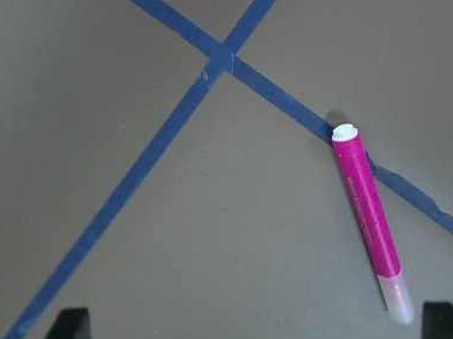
sideways alignment to the purple pen at (346, 141) (cm; positive means left)	-6.2
the purple pen at (346, 141) forward distance from tips along the approach axis (cm)	14.8
